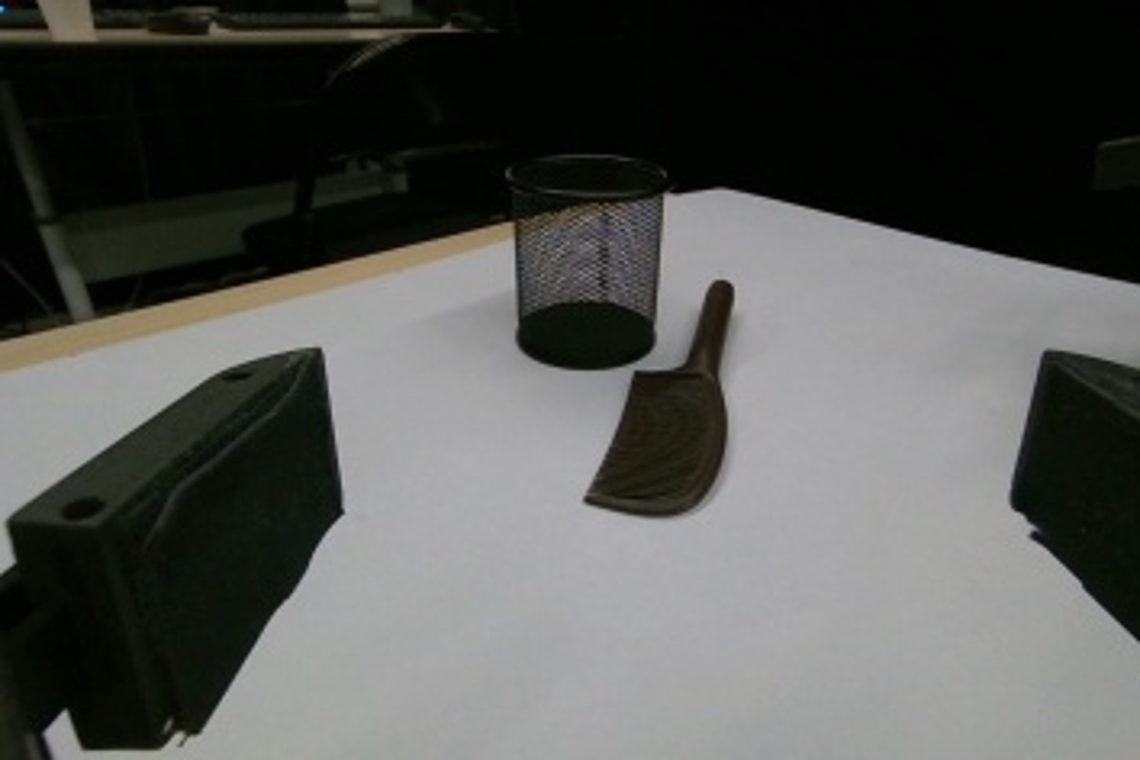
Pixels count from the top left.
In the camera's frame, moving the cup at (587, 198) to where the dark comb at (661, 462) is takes 0.034 m right, 0.124 m down and 0.032 m back.
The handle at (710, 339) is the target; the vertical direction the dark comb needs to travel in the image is up.
